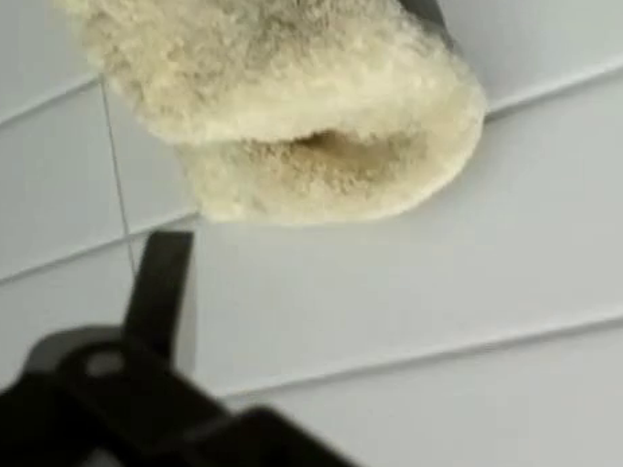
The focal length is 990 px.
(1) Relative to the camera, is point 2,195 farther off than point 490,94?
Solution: yes
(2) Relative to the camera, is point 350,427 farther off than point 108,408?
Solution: yes
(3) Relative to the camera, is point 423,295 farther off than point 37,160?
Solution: no
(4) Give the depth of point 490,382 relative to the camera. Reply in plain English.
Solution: In camera coordinates, point 490,382 has a depth of 12.8 inches.
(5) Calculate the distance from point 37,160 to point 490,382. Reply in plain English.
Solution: distance from point 37,160 to point 490,382 is roughly 9.1 inches
